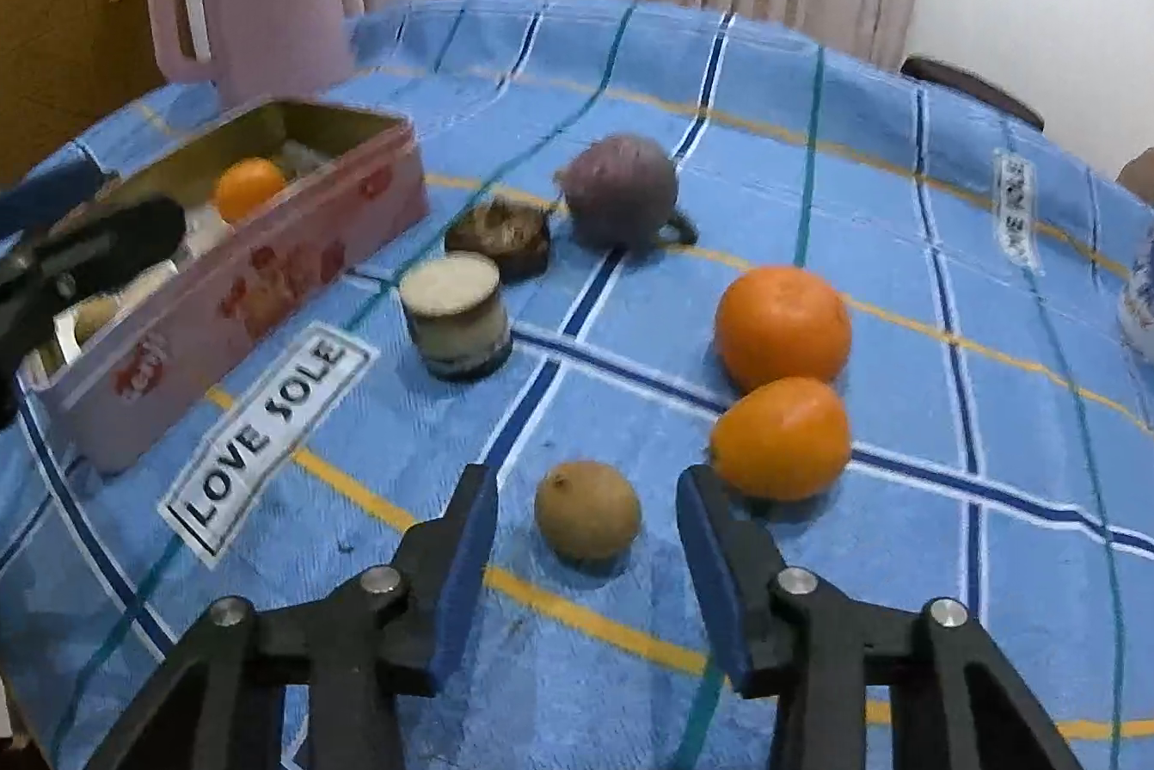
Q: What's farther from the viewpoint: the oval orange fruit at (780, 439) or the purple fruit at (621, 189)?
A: The purple fruit
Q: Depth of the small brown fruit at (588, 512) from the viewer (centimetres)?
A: Around 12.0 centimetres
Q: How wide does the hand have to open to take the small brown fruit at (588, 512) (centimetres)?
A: Around 2.8 centimetres
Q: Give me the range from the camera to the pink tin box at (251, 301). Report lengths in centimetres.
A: Around 17.3 centimetres
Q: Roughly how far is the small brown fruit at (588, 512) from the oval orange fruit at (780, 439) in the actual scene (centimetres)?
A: Around 5.2 centimetres
